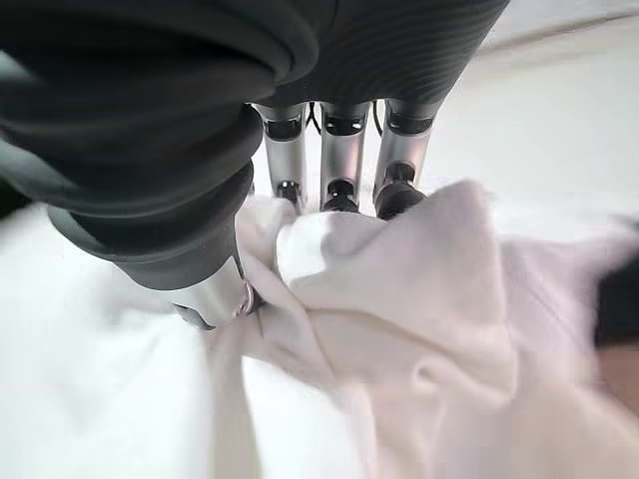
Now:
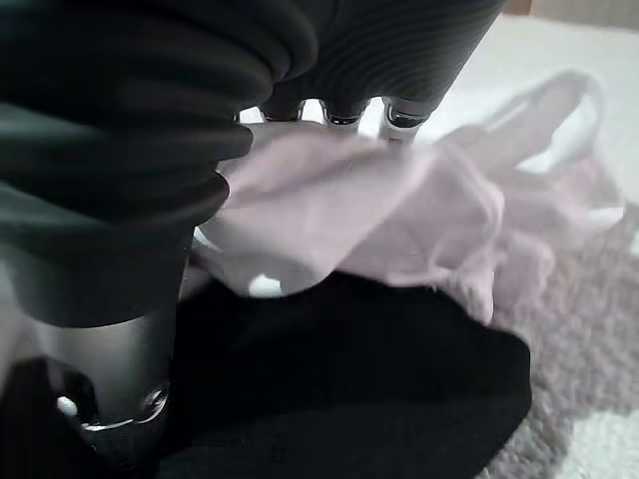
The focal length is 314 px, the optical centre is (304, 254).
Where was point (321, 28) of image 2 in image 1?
on the gripper
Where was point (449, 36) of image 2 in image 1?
on the gripper
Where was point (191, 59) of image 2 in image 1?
on the gripper
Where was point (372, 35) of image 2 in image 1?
on the gripper
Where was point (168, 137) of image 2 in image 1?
on the gripper
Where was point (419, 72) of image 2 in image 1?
on the gripper
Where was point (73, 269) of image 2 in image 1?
on the gripper
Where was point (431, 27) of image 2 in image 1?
on the gripper
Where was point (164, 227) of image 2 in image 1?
on the gripper
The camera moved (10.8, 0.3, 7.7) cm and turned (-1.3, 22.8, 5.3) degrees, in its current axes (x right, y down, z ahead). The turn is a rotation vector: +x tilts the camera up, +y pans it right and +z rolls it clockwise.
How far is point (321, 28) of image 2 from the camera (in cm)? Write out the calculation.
In image 1: it moves with the camera, so can't triangulate
Estimated depth ≈ 6.1 cm
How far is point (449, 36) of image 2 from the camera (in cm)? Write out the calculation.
In image 1: it moves with the camera, so can't triangulate
Estimated depth ≈ 6.8 cm
